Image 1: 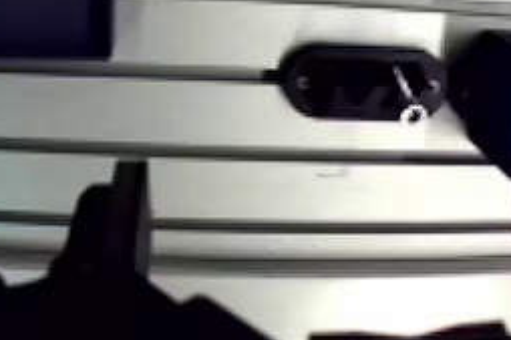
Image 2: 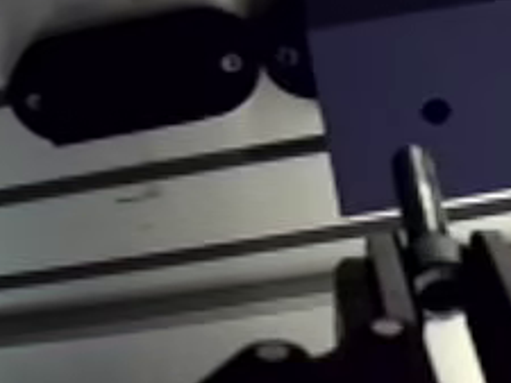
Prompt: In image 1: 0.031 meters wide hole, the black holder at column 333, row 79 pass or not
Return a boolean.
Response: false

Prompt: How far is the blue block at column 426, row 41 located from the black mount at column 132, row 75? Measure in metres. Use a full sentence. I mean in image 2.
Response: The estimated distance from the black mount at column 132, row 75 to the blue block at column 426, row 41 is 0.122 meters.

